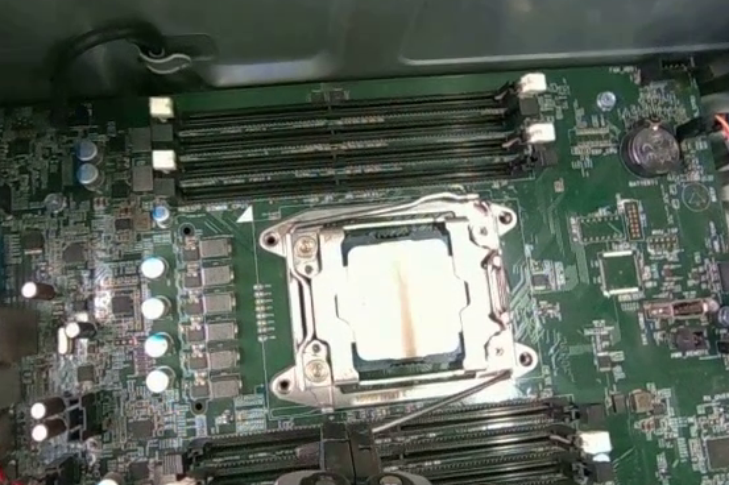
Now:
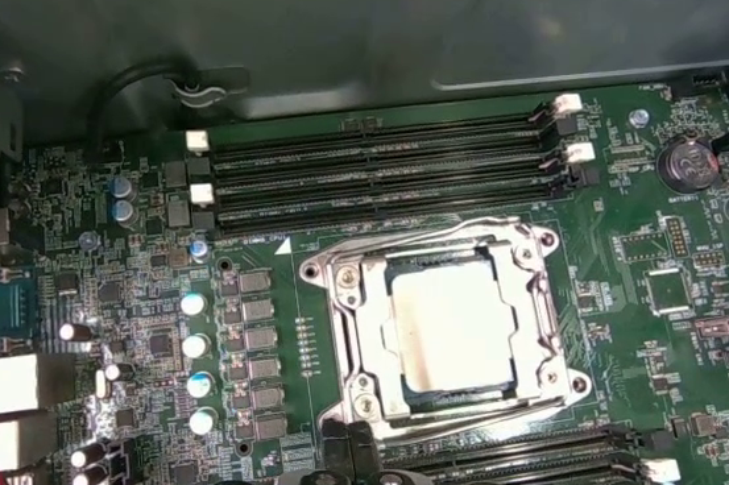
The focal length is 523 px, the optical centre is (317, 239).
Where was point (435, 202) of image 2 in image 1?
[397, 176]
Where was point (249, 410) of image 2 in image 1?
[205, 371]
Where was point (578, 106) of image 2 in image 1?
[542, 86]
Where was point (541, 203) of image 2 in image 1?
[502, 182]
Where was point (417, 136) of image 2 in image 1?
[383, 110]
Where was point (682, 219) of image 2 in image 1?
[640, 203]
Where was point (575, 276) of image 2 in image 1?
[530, 254]
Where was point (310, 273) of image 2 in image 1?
[270, 241]
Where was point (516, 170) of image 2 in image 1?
[478, 148]
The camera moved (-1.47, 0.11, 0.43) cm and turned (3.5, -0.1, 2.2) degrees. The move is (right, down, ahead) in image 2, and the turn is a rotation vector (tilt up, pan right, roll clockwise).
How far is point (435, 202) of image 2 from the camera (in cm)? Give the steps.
Match in image 1: (397, 176)
Lens distortion: small
With the camera's turn undone = (397, 176) rotated by (-3.5, 0.1, -2.2) degrees = (396, 205)
Parallax in x = 396 − 435 = -39 px
Pixels from centre = 396 − 317 = 79 px
Depth = (focal length × move right − pixels from centre × move ahead) / parallax = (523 × (-1.47) − 79 × 0.43) / (-39) = (-768.81 − 33.97) / (-39) = -802.78 / (-39) = 20.6 cm
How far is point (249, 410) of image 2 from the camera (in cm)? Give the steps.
Match in image 1: (205, 371)
Lens distortion: small
With the camera's turn undone = (205, 371) rotated by (-3.5, 0.1, -2.2) degrees = (210, 410)
Parallax in x = 210 − 249 = -39 px
Pixels from centre = 210 − 317 = -107 px
Depth = (focal length × move right − pixels from centre × move ahead) / parallax = (523 × (-1.47) − (-107) × 0.43) / (-39) = (-768.81 − (-46.01)) / (-39) = -722.8 / (-39) = 18.5 cm
